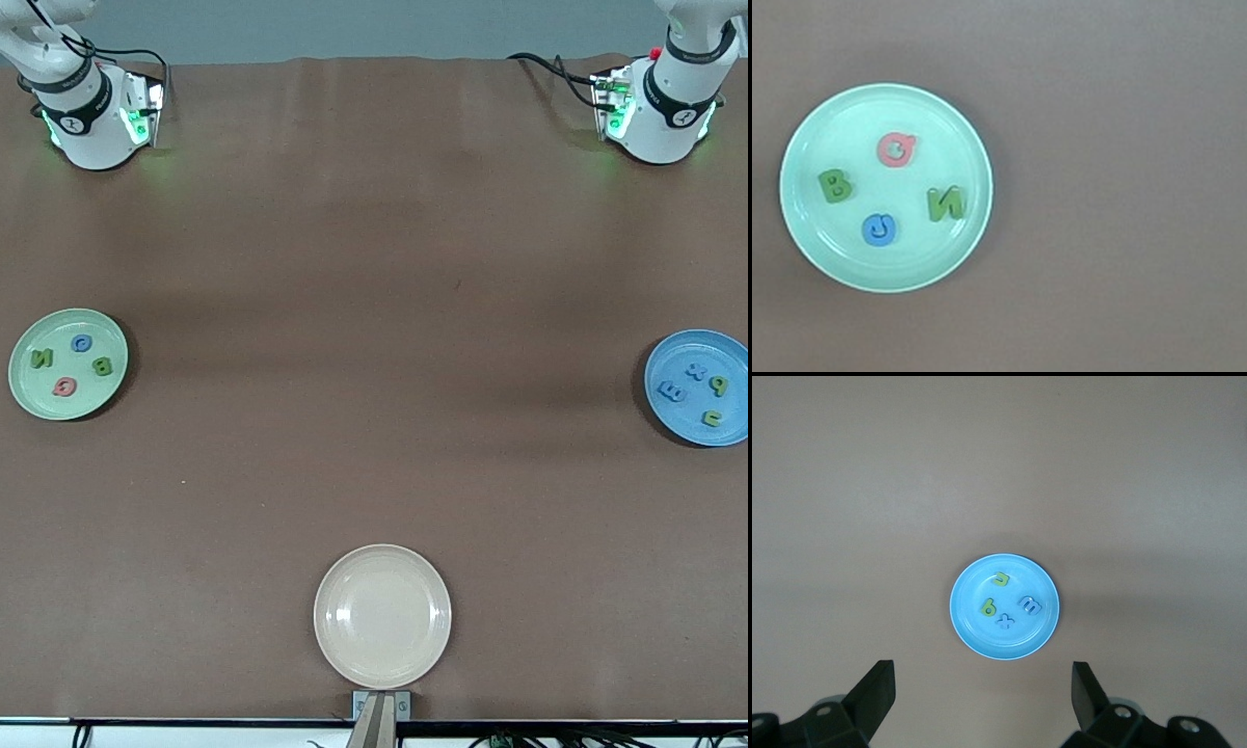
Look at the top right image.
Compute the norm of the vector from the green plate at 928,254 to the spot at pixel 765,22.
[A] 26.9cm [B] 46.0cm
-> A
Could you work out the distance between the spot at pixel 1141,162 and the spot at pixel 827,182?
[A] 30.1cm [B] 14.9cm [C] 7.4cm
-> A
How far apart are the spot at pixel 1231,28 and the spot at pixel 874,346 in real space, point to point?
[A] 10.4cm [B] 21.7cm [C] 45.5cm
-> C
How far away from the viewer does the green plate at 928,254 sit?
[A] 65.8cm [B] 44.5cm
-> A
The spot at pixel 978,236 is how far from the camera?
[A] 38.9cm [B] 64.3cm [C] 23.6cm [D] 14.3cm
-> B
